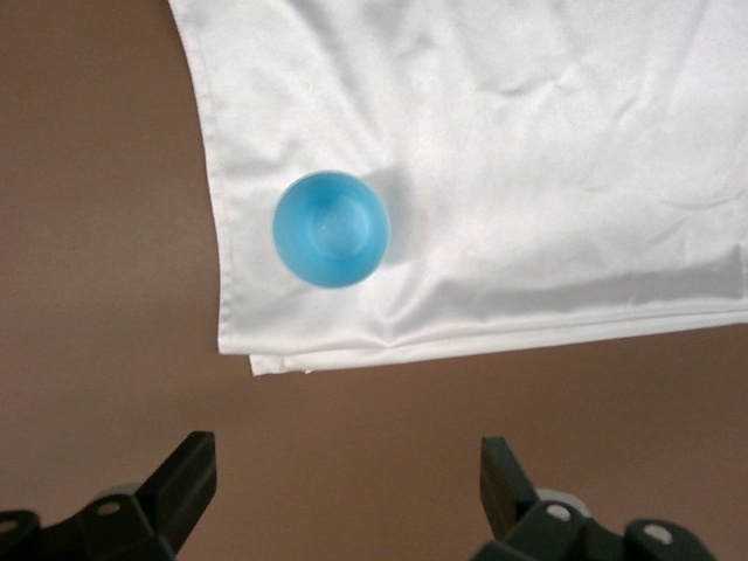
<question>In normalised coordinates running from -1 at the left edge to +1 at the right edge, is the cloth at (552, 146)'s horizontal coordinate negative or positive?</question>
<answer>Positive</answer>
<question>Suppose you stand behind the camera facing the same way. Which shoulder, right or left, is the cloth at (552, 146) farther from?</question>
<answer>Left</answer>
